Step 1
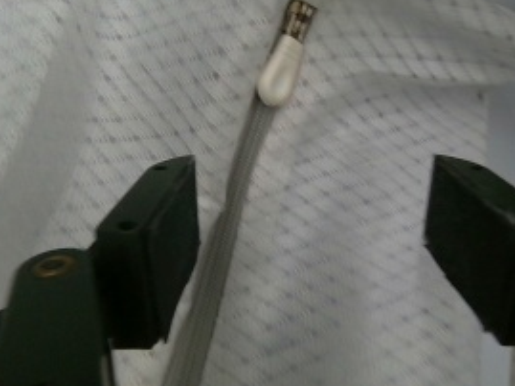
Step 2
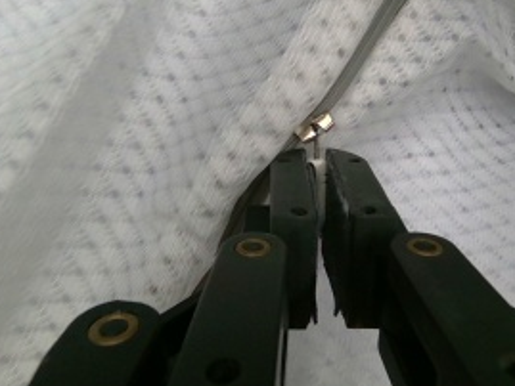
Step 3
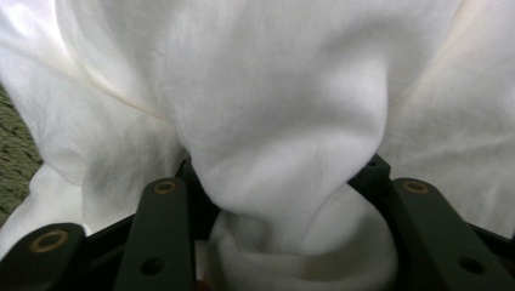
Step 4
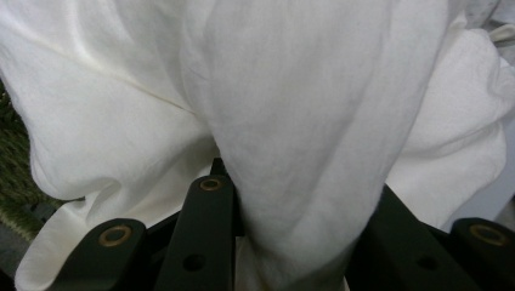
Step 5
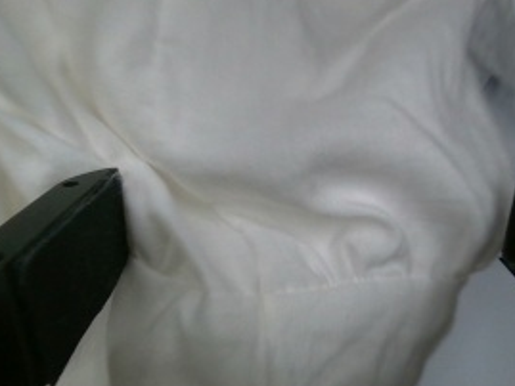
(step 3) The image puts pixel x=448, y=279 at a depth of 4.8 cm.
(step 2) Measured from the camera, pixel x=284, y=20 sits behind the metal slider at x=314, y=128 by 2.2 cm.
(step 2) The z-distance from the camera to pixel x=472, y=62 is 12.8 cm.
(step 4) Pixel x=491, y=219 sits 25.4 cm from the camera.
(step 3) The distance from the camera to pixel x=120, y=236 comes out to 6.8 cm.
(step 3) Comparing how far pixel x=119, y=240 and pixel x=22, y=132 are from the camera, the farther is pixel x=22, y=132.
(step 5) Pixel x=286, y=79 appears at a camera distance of 11.7 cm.
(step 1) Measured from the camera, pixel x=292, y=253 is 12.8 cm away.
